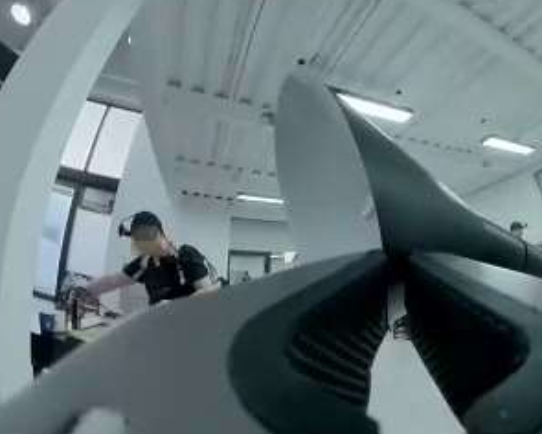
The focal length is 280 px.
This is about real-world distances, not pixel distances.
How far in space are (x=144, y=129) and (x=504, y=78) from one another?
6869 millimetres

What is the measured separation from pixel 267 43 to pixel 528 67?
241.7cm

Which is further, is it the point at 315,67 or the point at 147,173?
the point at 147,173

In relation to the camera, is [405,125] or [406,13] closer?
[406,13]

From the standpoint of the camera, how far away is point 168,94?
2.773m

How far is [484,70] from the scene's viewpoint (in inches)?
71.54

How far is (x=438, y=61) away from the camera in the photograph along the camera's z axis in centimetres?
186.0

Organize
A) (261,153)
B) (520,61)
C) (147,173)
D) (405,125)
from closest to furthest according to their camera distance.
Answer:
(520,61)
(405,125)
(261,153)
(147,173)

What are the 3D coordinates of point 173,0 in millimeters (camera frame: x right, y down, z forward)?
(-826, -1399, 1687)

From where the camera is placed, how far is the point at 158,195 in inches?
247.44

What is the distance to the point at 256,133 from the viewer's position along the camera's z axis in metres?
3.620

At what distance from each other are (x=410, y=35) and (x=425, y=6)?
46.5cm

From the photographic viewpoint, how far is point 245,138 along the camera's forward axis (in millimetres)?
3797

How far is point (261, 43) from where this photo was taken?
2039 mm

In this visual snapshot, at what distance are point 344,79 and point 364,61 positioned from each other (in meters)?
0.310

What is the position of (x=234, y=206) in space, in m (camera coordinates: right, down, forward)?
(-0.798, -0.211, 6.575)

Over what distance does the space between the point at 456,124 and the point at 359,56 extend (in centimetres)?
183.2

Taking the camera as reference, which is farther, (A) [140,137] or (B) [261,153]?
(A) [140,137]

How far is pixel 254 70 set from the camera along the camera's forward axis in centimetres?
239.9

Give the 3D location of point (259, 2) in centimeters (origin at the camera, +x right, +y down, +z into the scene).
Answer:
(-20.1, -144.4, 165.1)

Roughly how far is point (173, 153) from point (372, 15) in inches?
133.14

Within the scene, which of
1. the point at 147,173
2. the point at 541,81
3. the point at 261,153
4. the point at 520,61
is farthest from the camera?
the point at 147,173

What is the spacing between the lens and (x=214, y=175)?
5038 mm
